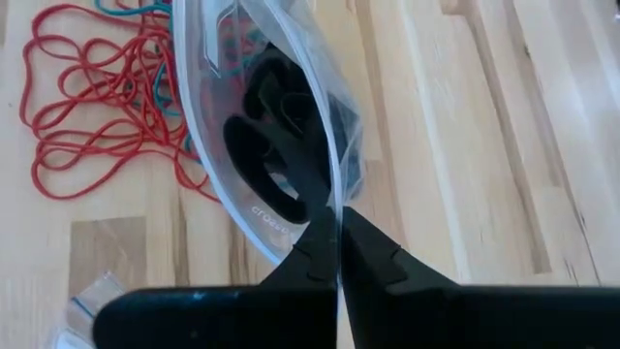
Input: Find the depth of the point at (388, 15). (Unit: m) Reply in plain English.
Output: 0.286 meters from the camera.
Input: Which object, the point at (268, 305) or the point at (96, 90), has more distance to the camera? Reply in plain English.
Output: I think the point at (96, 90).
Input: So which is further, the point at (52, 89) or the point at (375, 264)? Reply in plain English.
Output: The point at (52, 89).
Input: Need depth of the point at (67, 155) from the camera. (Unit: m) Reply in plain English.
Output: Its depth is about 0.206 meters.
